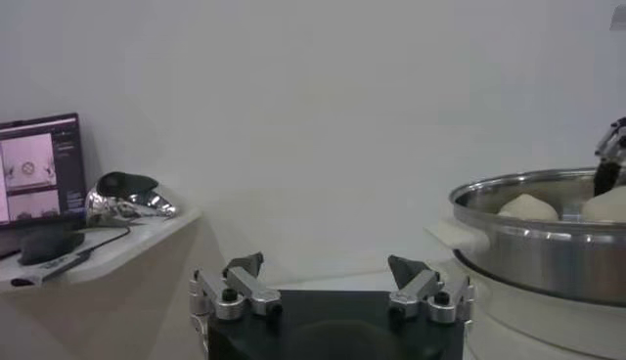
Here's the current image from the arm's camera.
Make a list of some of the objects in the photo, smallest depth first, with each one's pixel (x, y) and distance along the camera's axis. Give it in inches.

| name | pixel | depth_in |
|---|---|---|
| stainless steel steamer pot | [572, 258] | 11.2 |
| white steamed bun | [525, 206] | 18.0 |
| black computer mouse | [37, 247] | 18.9 |
| black laptop | [43, 187] | 28.8 |

